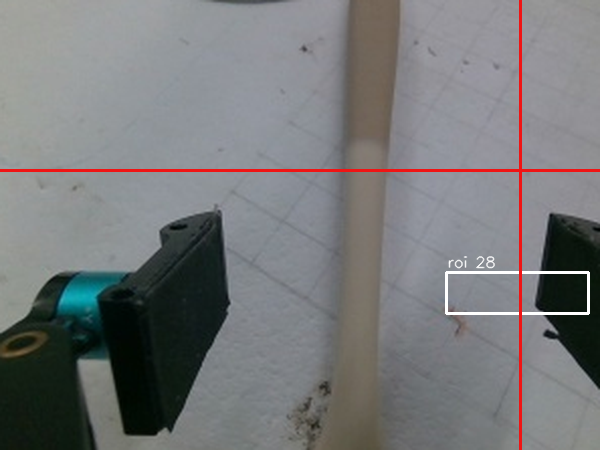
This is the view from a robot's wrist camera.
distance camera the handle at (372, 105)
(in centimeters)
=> ~17.9 cm
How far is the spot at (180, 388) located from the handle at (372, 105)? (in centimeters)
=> ~13.8 cm
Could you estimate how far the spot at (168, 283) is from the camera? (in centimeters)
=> ~7.5 cm
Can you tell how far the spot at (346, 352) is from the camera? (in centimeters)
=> ~14.5 cm
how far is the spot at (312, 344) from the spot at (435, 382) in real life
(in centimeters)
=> ~4.2 cm
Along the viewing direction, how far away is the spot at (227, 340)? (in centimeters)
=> ~15.1 cm
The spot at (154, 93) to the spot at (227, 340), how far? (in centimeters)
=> ~11.5 cm
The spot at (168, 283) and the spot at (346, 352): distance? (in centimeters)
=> ~8.5 cm
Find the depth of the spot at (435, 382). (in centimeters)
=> ~13.9 cm
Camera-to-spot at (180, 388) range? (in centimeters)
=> ~7.7 cm
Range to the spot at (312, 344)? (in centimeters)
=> ~14.8 cm
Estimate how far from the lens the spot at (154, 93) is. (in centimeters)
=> ~19.9 cm
